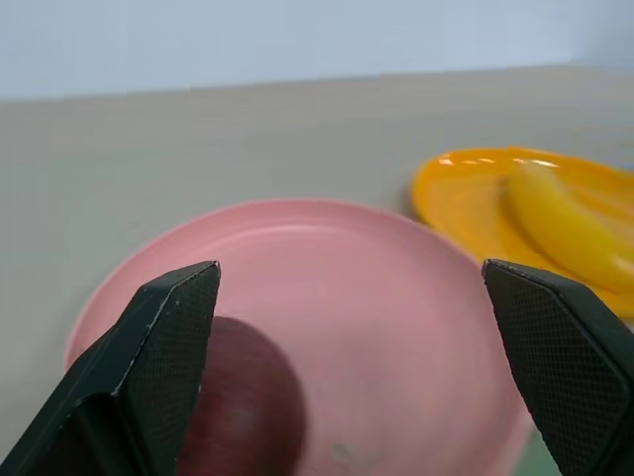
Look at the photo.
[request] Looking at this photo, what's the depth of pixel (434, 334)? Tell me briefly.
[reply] Looks like 18.6 cm.
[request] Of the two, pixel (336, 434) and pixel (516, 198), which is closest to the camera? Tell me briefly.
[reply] Pixel (336, 434), it seems.
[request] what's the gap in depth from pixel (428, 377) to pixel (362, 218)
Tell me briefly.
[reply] Around 8.5 cm, I think.
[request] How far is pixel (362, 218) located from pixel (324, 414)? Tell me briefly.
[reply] Somewhere around 13.1 cm.
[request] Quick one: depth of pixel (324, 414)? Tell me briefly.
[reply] It's roughly 15.5 cm from the lens.
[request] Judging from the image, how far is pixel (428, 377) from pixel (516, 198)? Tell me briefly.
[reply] Around 15.4 cm, point to point.
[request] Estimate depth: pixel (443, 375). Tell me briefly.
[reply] The camera is 17.0 cm from pixel (443, 375).
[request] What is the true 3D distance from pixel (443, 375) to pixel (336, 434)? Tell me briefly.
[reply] Close to 5.5 cm.
